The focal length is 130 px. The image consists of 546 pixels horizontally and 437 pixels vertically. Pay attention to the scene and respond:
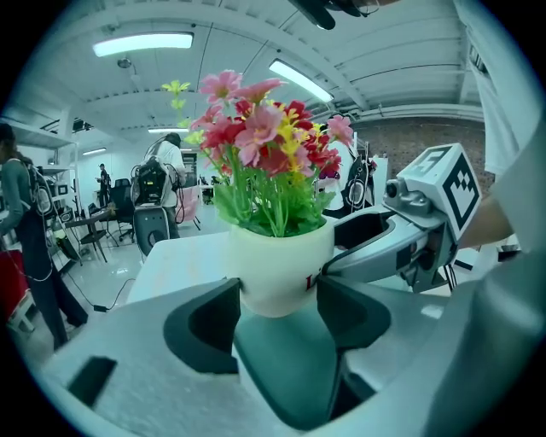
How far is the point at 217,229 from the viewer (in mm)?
2499

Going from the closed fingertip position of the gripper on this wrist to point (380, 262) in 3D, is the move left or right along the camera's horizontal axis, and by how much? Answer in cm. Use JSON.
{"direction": "right", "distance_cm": 7.3}

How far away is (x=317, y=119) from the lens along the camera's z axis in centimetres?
269.8

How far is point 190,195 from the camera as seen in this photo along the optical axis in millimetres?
2438

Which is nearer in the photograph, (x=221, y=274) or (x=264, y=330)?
(x=264, y=330)

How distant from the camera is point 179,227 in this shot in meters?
2.389

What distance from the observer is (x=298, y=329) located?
13.5 cm

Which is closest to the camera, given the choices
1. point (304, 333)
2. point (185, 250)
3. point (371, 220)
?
point (304, 333)

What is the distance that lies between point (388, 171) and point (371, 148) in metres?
0.852

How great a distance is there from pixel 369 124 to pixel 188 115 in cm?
464.3

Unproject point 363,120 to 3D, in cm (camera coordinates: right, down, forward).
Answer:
(189.3, -210.9, 213.8)

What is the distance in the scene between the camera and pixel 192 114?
2.646 metres

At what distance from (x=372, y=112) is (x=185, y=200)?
4.211 meters

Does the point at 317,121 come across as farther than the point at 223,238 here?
Yes

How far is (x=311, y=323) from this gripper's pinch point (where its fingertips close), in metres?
0.105

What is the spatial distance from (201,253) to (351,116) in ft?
11.211

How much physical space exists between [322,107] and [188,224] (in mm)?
3955

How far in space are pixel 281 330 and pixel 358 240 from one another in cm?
16.4

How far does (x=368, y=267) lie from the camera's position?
84 millimetres

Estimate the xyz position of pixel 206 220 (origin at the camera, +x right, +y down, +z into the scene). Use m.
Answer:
(-1.719, 0.108, 2.931)

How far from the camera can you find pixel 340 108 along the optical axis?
2207 mm

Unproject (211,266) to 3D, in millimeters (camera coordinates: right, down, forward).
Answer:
(-144, 111, 254)

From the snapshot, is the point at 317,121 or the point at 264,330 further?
the point at 317,121

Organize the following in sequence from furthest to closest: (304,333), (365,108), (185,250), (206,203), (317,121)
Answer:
(206,203), (317,121), (365,108), (185,250), (304,333)

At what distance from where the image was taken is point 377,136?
208.3 centimetres

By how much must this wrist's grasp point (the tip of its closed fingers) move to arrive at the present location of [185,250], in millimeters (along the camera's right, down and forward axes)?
(-257, 40, 192)

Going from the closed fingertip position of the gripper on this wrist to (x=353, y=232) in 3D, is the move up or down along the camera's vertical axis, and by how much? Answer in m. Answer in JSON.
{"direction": "up", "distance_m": 0.030}
